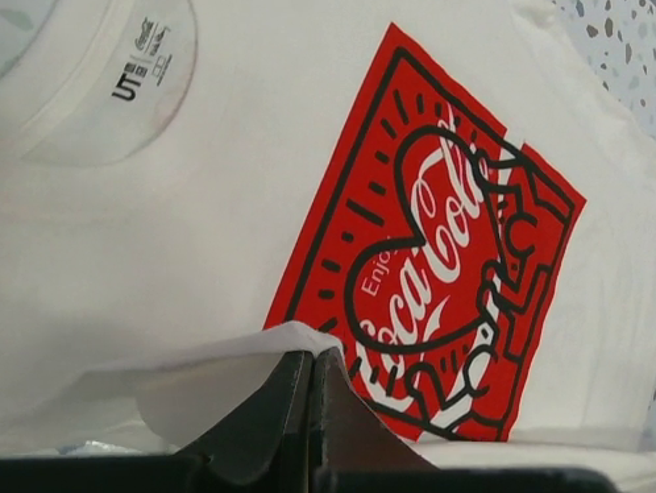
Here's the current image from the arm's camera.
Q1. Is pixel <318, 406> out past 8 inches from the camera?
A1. no

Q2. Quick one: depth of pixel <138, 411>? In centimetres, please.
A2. Maybe 26.9 centimetres.

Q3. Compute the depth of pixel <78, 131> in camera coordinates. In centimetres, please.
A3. Roughly 25.5 centimetres.

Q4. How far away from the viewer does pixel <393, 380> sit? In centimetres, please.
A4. It's roughly 35.9 centimetres from the lens.

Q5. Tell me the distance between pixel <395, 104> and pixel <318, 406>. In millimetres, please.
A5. That's roughly 297 millimetres.

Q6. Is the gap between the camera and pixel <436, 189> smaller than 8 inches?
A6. no

